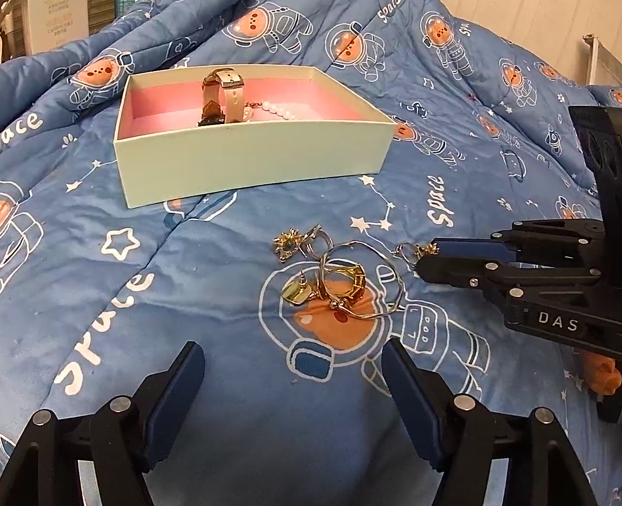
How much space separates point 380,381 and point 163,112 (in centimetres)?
30.3

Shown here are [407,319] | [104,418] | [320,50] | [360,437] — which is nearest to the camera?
[104,418]

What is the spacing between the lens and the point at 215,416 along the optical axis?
99 mm

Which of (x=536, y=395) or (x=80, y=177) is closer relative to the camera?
(x=536, y=395)

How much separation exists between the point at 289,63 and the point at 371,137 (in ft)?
0.748

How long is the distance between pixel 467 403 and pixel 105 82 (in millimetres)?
370

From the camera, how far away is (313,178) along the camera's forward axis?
0.726 ft

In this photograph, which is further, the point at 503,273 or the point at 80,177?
the point at 80,177

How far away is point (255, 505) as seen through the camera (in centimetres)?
7.8

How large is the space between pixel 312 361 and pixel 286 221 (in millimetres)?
91

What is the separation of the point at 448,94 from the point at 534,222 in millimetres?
389

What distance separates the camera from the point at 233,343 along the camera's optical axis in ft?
0.407

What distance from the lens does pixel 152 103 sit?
0.798 ft

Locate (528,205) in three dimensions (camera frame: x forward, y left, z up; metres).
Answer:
(0.298, -0.270, 0.061)

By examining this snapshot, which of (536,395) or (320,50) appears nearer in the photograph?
(536,395)

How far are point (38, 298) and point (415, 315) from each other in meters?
0.202

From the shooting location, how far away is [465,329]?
155 millimetres

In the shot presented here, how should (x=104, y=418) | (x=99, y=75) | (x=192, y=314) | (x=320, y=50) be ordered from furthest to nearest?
(x=320, y=50) > (x=99, y=75) > (x=192, y=314) > (x=104, y=418)

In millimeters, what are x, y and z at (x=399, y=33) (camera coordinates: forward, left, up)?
(386, -152, 364)

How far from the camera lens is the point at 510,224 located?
0.253m

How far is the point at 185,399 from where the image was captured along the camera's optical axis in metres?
0.087

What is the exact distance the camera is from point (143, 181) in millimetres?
157

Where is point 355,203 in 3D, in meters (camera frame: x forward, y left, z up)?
(0.213, -0.032, 0.036)
